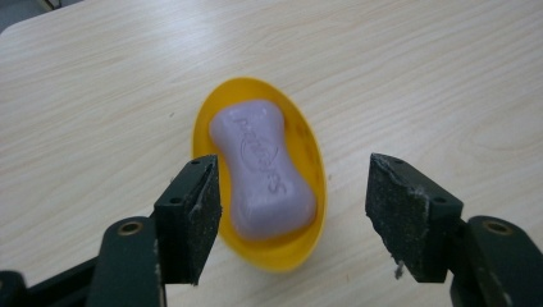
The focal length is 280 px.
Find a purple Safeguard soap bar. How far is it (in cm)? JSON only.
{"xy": [272, 201], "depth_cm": 15.6}
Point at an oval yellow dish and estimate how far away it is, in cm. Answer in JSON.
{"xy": [278, 253], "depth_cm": 15.6}
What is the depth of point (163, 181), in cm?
22.3
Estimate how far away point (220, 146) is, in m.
0.180
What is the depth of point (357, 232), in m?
0.199
